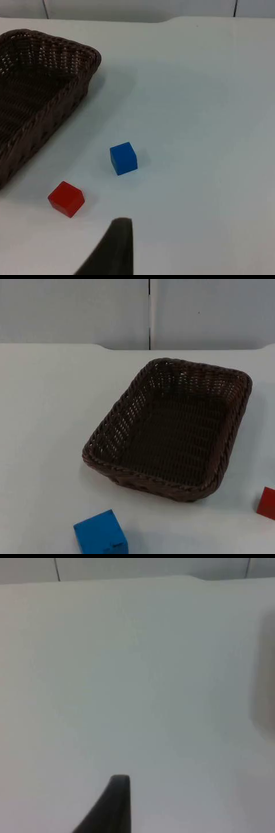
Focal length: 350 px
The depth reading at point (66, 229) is 0.43 m.
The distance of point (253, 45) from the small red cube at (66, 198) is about 0.45 m.
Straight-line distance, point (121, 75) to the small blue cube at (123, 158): 0.21 m.
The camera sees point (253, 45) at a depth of 0.65 m.
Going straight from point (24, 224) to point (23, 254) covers 0.04 m.
